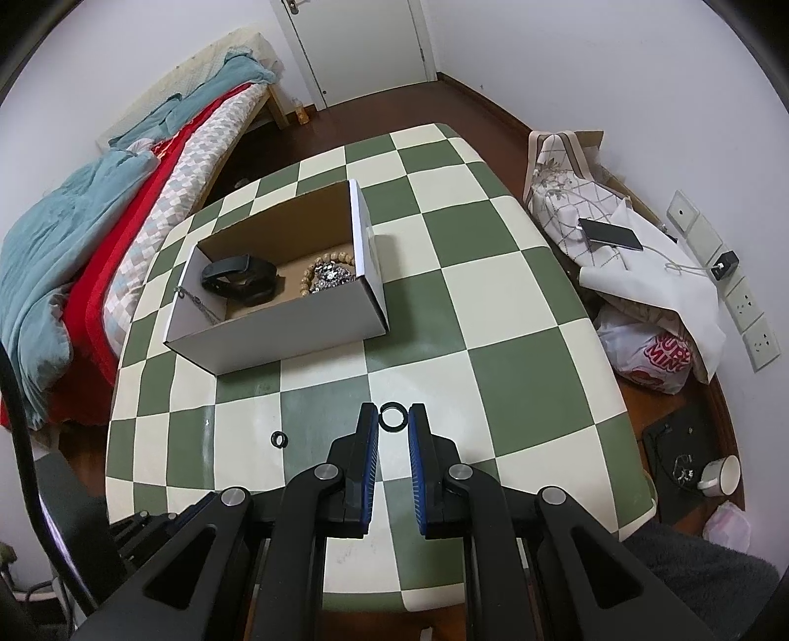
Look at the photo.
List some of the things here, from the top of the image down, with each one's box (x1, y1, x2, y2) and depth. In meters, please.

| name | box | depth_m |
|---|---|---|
| white cardboard box | [164, 179, 388, 375] | 0.276 |
| black smartphone | [578, 218, 644, 251] | 0.519 |
| wooden bead bracelet | [300, 251, 355, 297] | 0.277 |

